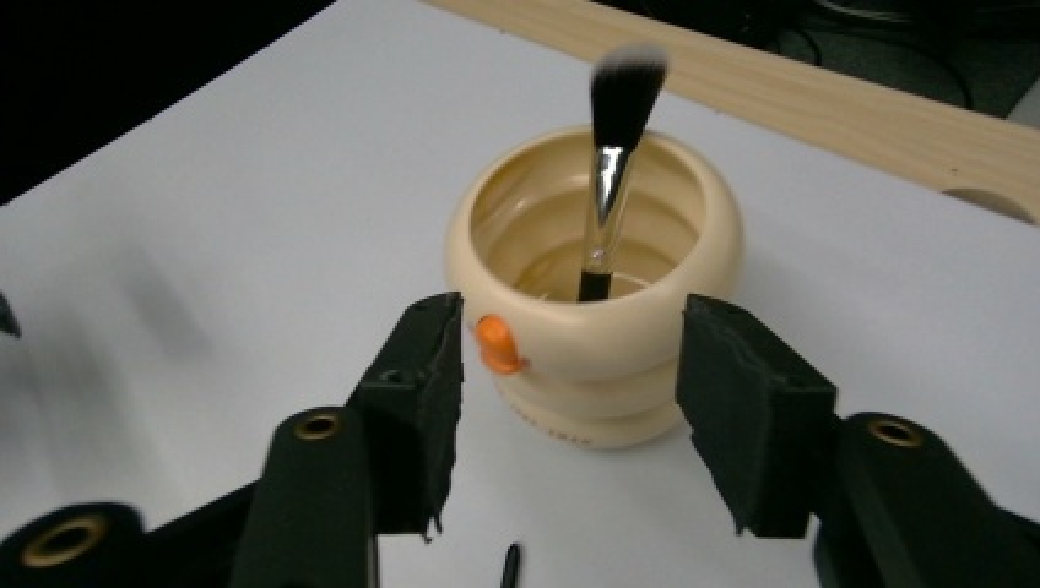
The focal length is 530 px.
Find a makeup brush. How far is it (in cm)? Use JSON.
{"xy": [629, 72], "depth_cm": 17.2}
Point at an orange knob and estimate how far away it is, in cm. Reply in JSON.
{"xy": [499, 356], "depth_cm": 16.5}
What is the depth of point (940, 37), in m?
1.309
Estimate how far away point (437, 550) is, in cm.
21.4
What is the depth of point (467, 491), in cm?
22.5
